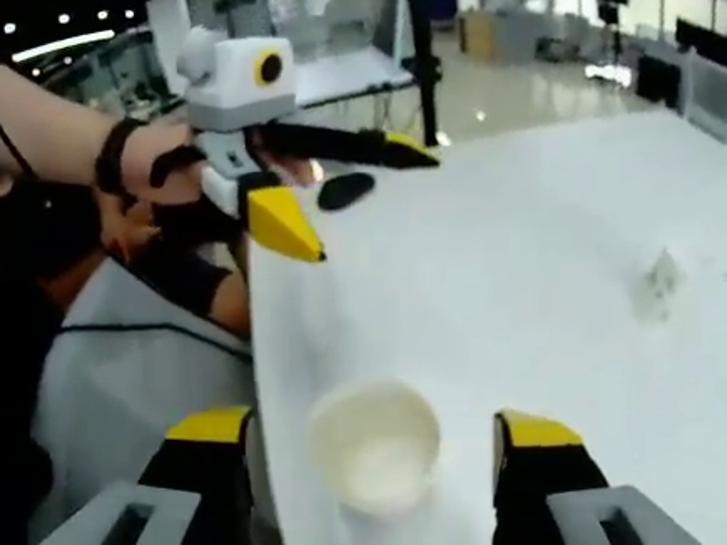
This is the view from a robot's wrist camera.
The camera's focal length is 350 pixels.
1. How far is pixel column 253, row 285 from where the picture was taken? Write numbers in words.
Forty-four centimetres
2. How far is pixel column 472, row 430 from where the picture was taken? Write numbers in words.
Twenty-six centimetres
3. How far is pixel column 243, row 467 from where the picture was taken? Write numbers in words.
Eight centimetres
4. How far is pixel column 565, row 450 from where the picture was taken? Write numbers in words.
Seven centimetres
5. How far is pixel column 445, row 0 from where the picture was taken? Write numbers in words.
Four hundred seven centimetres
6. How far is pixel column 119, row 91 from where the picture was taken? Write numbers in words.
Four hundred twenty-five centimetres
7. Find the distance between pixel column 562, row 196 and the camera. Write numbers in words.
Forty-six centimetres
8. For the log: distance between pixel column 119, row 91 and pixel column 253, row 285? Write numbers in words.
Six hundred twenty centimetres
